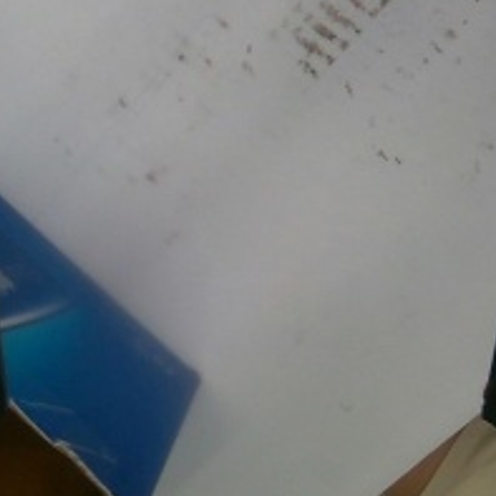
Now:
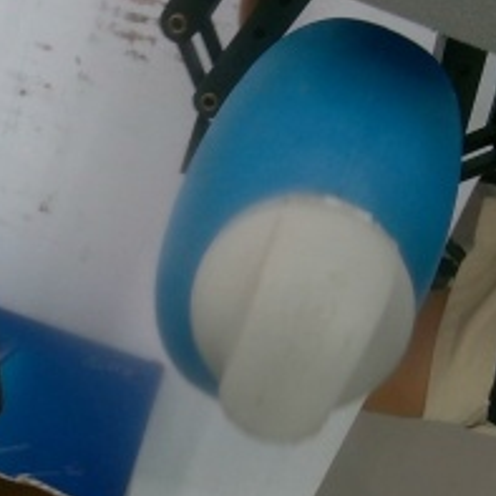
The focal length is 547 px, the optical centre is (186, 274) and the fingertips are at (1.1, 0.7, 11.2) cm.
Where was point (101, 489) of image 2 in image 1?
[129, 487]
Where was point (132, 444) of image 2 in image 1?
[162, 449]
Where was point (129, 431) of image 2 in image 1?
[161, 434]
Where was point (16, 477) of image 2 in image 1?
[55, 441]
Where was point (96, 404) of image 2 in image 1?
[137, 392]
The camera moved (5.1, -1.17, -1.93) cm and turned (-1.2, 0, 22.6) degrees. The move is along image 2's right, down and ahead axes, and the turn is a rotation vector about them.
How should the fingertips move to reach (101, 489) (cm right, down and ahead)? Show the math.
In image 1: (129, 487)
Lens distortion: small
Corrected for the turn = (129, 487) rotated by (1.2, 0, -22.6) degrees = (213, 480)
Parallax in x = 213 - 101 = 112 px
Pixels from centre = 213 - 186 = 27 px
Depth = (focal length * move right - pixels from centre * move ahead) / parallax = (547 * 5.1 - 27 * (-1.93)) / 112 = (2789.7 - (-52.11)) / 112 = 2841.81 / 112 = 25.4 cm
Right of the camera = (x - centre x) * depth / focal length = (101 - 186) * 25.4 / 547 = -3.9 cm
Down from the camera = (y - centre y) * depth / focal length = (489 - 274) * 25.4 / 547 = 10.0 cm
From the fingertips = (right, down, depth) - fingertips = (-3.9, 10.0, 25.4) - (1.1, 0.7, 11.2) = (-5.0, 9.3, 14.2) cm
Would closing now pinch that exact spot? no
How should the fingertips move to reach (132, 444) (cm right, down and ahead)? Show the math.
In image 1: (162, 449)
Lens distortion: small
Corrected for the turn = (162, 449) rotated by (1.2, 0, -22.6) degrees = (229, 433)
Parallax in x = 229 - 132 = 97 px
Pixels from centre = 229 - 186 = 43 px
Depth = (focal length * move right - pixels from centre * move ahead) / parallax = (547 * 5.1 - 43 * (-1.93)) / 97 = (2789.7 - (-82.99)) / 97 = 2872.69 / 97 = 29.6 cm
Right of the camera = (x - centre x) * depth / focal length = (132 - 186) * 29.6 / 547 = -2.9 cm
Down from the camera = (y - centre y) * depth / focal length = (444 - 274) * 29.6 / 547 = 9.2 cm
From the fingertips = (right, down, depth) - fingertips = (-2.9, 9.2, 29.6) - (1.1, 0.7, 11.2) = (-4.0, 8.5, 18.4) cm
Would closing now pinch that exact spot? no
